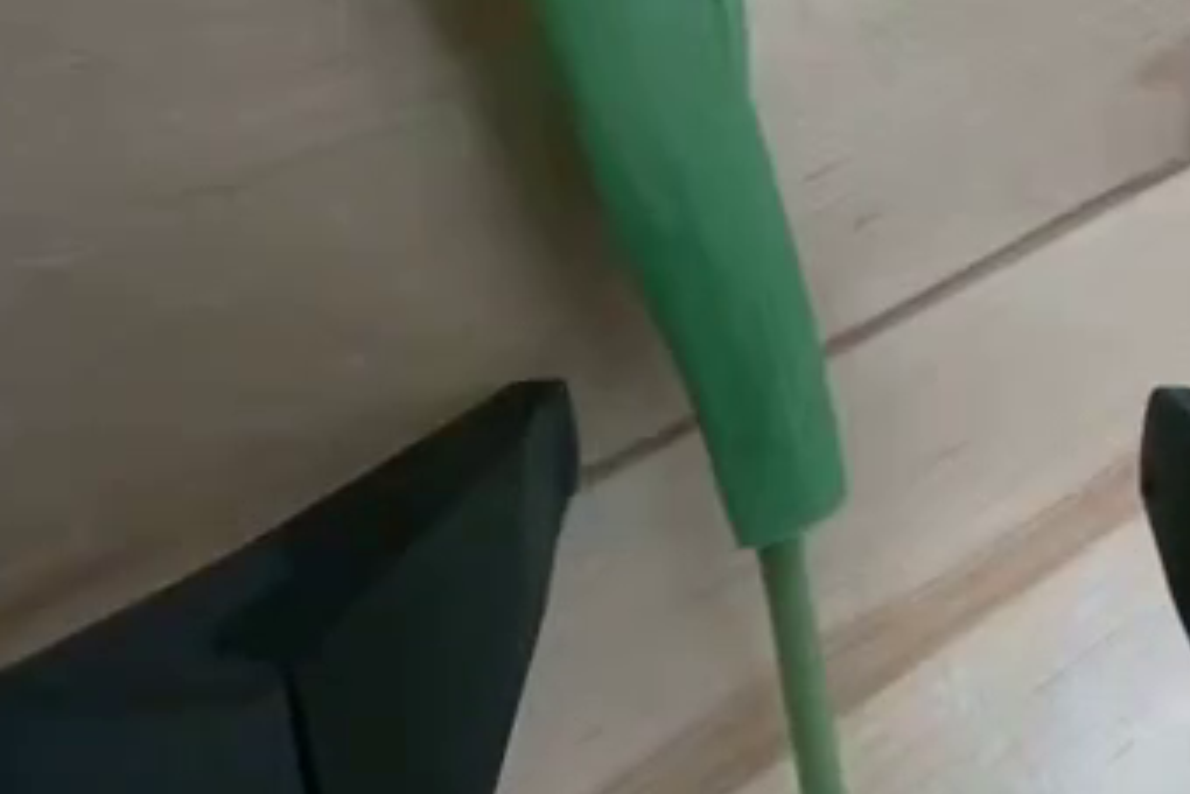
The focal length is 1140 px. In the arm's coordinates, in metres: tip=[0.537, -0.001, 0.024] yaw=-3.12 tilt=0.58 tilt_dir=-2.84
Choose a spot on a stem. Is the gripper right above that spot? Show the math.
Stem: pixel (785, 571)
Spot straight below the gripper: (856, 434)
Error right in the picture ~ -0.006 m
Error up in the picture ~ -0.014 m
Picture right, in the arm's axes = (cos(yaw), sin(yaw)) = (cos(-3.12), sin(-3.12)) = (-1.000, -0.022)
Picture up, in the arm's axes = (-sin(yaw), cos(yaw)) = (0.022, -1.000)
Move = error right * picture right + error up * picture up = -0.006 * (-1.000, -0.022) + (-0.014) * (0.022, -1.000) = (0.006, 0.014) m
Goal = tip + move = (0.537, -0.001) + (0.006, 0.014) = (0.543, 0.013) m
Distance to move = sqrt(0.006**2 + 0.014**2) = 0.015 m
Lined up (within 0.02 m)? 0.015 < 0.02, so yes
